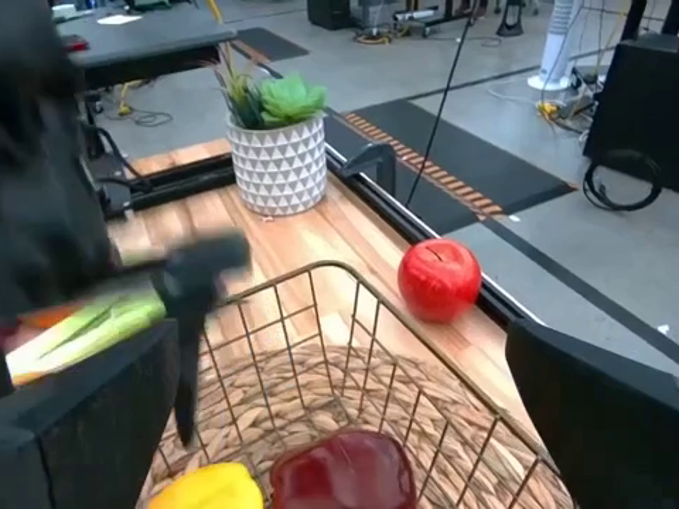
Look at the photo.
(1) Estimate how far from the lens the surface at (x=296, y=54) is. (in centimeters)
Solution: 423.3
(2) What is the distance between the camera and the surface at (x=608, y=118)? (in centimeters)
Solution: 219.7
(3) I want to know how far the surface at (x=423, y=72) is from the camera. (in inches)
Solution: 143.2
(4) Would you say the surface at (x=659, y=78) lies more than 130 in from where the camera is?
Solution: no
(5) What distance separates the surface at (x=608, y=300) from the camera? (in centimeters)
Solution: 161.9
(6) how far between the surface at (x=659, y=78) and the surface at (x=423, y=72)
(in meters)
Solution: 1.911
